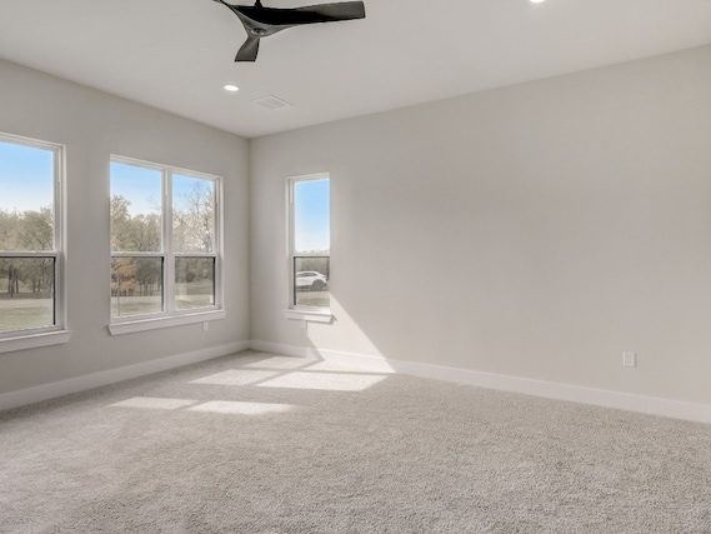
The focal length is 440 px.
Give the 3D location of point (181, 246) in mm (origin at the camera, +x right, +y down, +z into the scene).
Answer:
(-2043, -235, 5154)

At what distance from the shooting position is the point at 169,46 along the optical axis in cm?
329

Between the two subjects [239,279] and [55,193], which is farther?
[239,279]

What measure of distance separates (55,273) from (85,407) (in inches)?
49.0

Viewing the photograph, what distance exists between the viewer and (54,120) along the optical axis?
3874 millimetres

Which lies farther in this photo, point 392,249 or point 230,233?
point 230,233

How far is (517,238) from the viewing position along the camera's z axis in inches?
158

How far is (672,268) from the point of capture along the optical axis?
335 centimetres

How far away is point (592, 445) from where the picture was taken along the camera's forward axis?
2.86 meters

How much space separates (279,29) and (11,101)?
251 cm

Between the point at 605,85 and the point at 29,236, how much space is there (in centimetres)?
506

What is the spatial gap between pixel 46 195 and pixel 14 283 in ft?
2.65

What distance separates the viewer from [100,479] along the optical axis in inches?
96.2

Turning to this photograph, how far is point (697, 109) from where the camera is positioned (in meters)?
3.26

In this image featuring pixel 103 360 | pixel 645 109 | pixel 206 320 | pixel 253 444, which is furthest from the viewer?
pixel 206 320

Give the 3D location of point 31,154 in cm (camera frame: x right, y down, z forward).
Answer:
(-281, -98, 382)

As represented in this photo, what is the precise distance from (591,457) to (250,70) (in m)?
3.85

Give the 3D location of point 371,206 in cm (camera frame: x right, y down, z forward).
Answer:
(18, -67, 487)

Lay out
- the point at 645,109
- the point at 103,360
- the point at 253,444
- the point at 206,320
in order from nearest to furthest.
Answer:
1. the point at 253,444
2. the point at 645,109
3. the point at 103,360
4. the point at 206,320

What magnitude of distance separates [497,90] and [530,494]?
134 inches

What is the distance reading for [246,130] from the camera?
18.2 ft

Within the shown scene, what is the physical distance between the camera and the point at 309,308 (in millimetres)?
5541

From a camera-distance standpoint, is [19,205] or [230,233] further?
[230,233]
